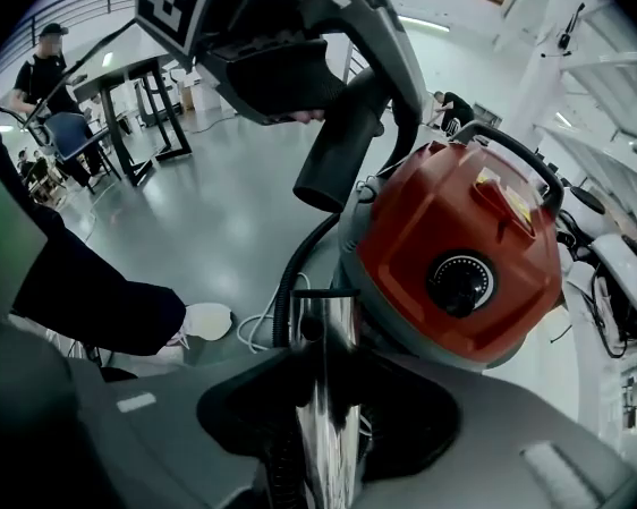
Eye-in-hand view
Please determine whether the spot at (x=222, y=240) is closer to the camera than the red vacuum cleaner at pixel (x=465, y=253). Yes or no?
no
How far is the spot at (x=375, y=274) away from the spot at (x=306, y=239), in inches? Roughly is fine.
About 18 inches.
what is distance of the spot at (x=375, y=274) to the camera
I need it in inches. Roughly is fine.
About 5 inches.
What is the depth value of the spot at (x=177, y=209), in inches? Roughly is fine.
About 28 inches.
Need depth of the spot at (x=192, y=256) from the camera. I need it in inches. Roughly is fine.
Roughly 22 inches.
